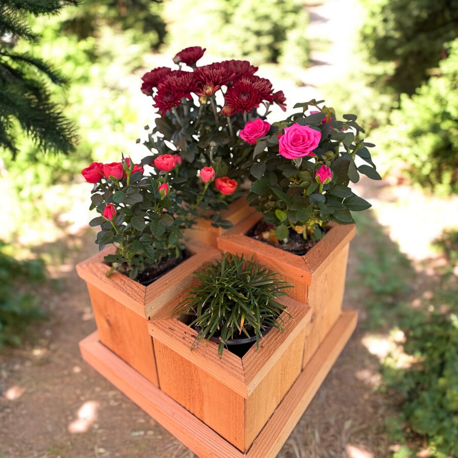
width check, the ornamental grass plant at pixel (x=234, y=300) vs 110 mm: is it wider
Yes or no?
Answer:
yes
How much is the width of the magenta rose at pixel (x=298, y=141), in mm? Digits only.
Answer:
61
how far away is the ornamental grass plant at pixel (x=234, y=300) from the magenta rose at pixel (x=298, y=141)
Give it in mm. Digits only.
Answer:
244
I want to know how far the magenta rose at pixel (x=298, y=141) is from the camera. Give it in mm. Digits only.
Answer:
802
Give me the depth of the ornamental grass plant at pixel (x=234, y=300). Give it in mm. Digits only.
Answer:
854
